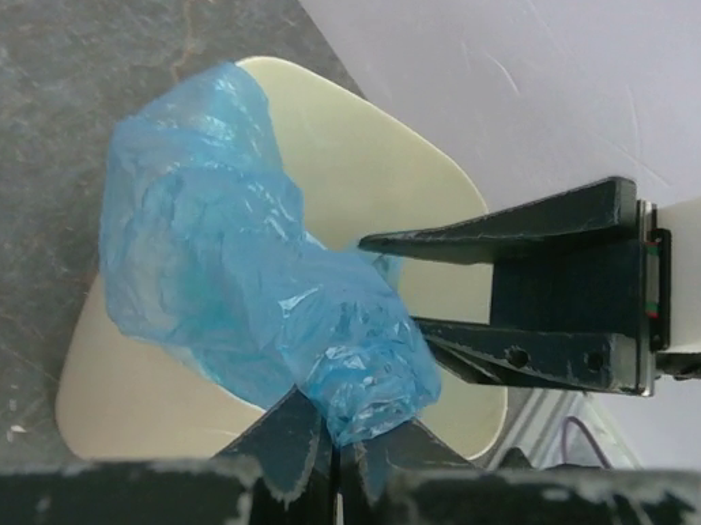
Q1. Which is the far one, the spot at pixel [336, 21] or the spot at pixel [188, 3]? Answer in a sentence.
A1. Of the pair the spot at pixel [336, 21] and the spot at pixel [188, 3], the one farther out is the spot at pixel [336, 21].

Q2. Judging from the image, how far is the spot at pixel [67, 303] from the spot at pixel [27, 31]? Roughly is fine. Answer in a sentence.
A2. The straight-line distance between the spot at pixel [67, 303] and the spot at pixel [27, 31] is 10 inches.

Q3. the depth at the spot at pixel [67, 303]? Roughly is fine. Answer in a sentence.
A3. The distance from the camera to the spot at pixel [67, 303] is 18 inches.

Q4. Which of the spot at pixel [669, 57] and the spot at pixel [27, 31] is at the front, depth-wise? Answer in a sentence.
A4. Weighing the spot at pixel [669, 57] against the spot at pixel [27, 31] for camera distance, the nearer is the spot at pixel [27, 31].

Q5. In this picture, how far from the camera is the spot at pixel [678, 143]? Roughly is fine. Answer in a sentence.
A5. Seen from the camera, the spot at pixel [678, 143] lies at a depth of 26 inches.

